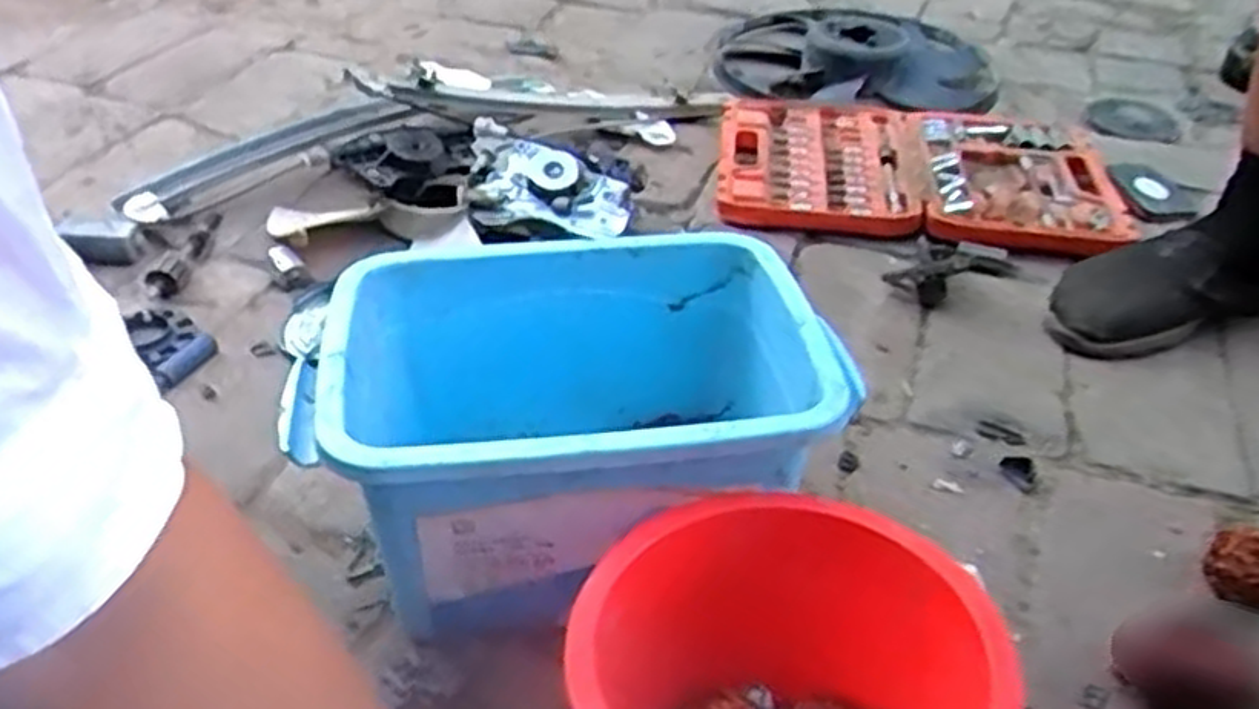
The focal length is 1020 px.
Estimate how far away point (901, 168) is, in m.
0.99
